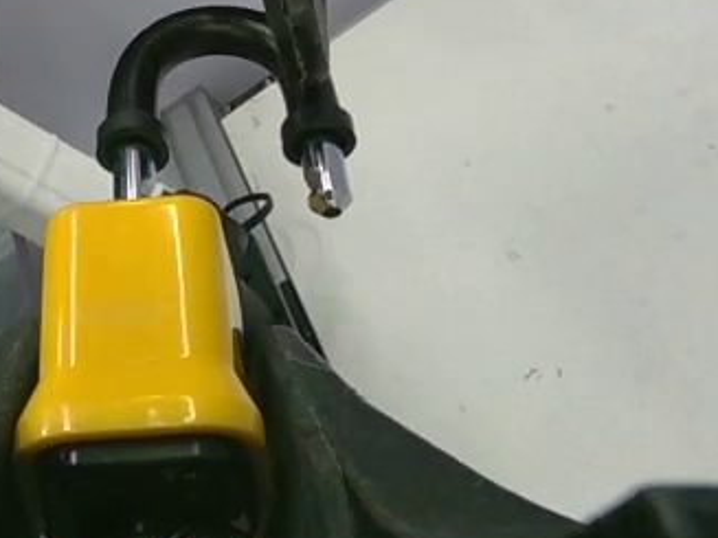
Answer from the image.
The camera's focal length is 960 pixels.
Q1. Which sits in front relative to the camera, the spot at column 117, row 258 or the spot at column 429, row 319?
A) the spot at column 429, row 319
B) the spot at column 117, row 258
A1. B)

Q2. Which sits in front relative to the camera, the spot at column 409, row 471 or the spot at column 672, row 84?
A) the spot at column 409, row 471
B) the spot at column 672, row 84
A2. A)

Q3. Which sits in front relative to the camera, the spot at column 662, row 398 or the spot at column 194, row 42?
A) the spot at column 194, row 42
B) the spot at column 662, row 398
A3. A)

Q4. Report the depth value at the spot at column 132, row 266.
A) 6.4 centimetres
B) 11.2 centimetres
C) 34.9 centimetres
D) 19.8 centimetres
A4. B)

